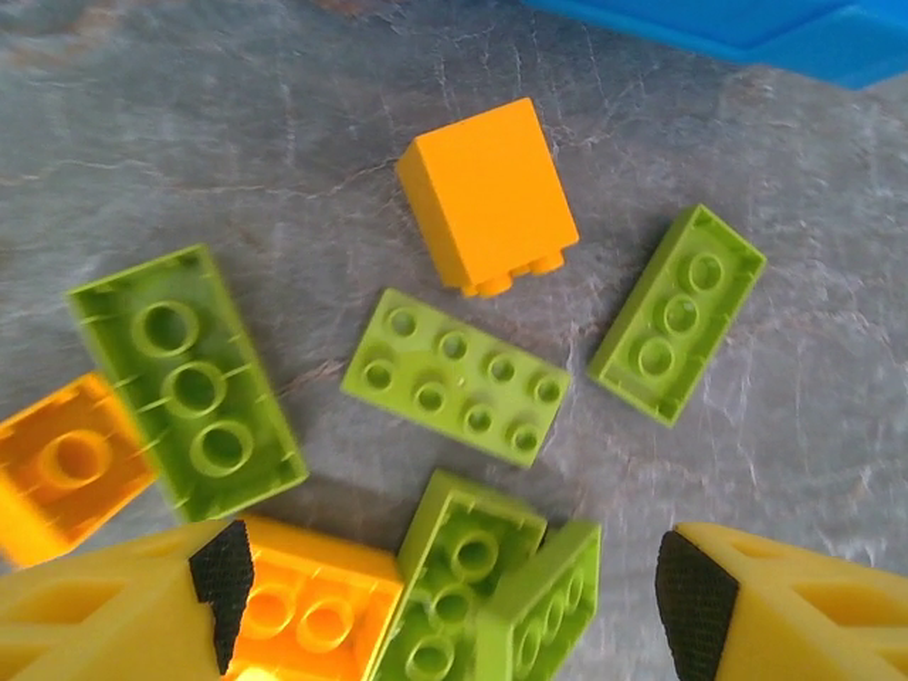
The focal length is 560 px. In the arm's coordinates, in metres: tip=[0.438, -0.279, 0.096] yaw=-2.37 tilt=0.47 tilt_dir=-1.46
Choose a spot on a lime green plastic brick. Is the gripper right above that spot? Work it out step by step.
Lime green plastic brick: pixel (162, 329)
Going straight down, the gripper lands at: (378, 437)
Gap right in the picture ≈ -0.054 m
Gap up in the picture ≈ 0.036 m
Picture right, in the arm's axes = (cos(yaw), sin(yaw)) = (cos(-2.37), sin(-2.37)) = (-0.717, -0.697)
Picture up, in the arm's axes = (-sin(yaw), cos(yaw)) = (0.697, -0.717)
Move = gap right × picture right + gap up × picture up = -0.054 × (-0.717, -0.697) + 0.036 × (0.697, -0.717) = (0.064, 0.012) m
Goal = tip + move = (0.438, -0.279) + (0.064, 0.012) = (0.502, -0.267) m
Distance to move = √(0.064² + 0.012²) = 0.065 m
Lined up (within 0.02 m)? 0.065 ≥ 0.02, so no
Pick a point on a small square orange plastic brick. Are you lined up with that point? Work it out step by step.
Small square orange plastic brick: pixel (480, 183)
Going straight down, the gripper lands at: (378, 437)
Gap right in the picture ≈ 0.022 m
Gap up in the picture ≈ 0.070 m
Picture right, in the arm's axes = (cos(yaw), sin(yaw)) = (cos(-2.37), sin(-2.37)) = (-0.717, -0.697)
Picture up, in the arm's axes = (-sin(yaw), cos(yaw)) = (0.697, -0.717)
Move = gap right × picture right + gap up × picture up = 0.022 × (-0.717, -0.697) + 0.070 × (0.697, -0.717) = (0.033, -0.066) m
Goal = tip + move = (0.438, -0.279) + (0.033, -0.066) = (0.471, -0.345) m
Distance to move = √(0.033² + (-0.066)²) = 0.074 m
Lined up (within 0.02 m)? 0.074 ≥ 0.02, so no
